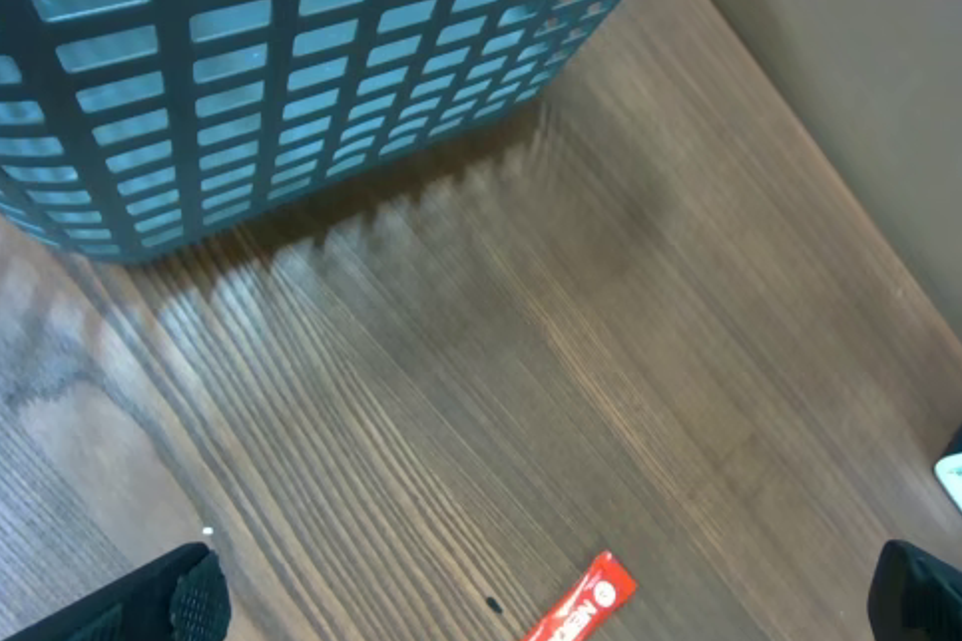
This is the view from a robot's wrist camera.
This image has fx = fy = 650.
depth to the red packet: 417 millimetres
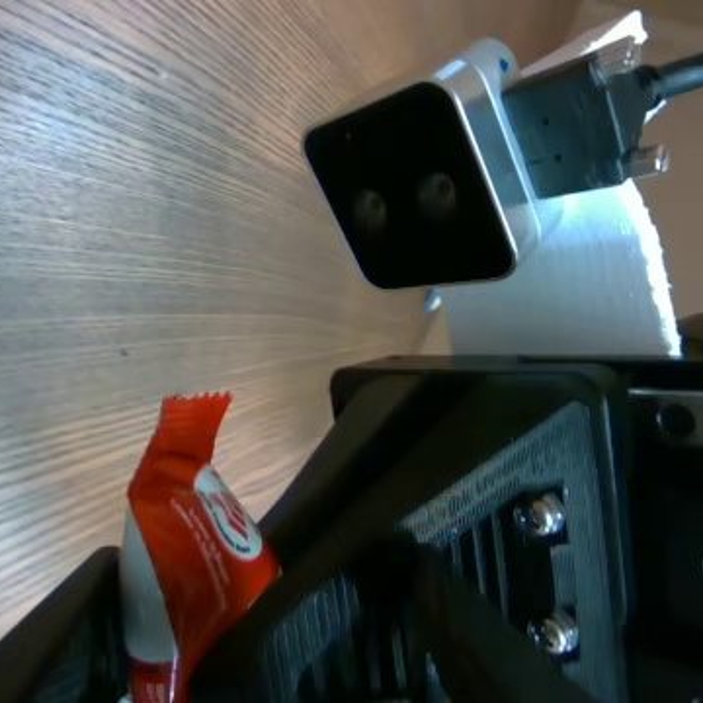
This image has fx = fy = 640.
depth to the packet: 83 millimetres
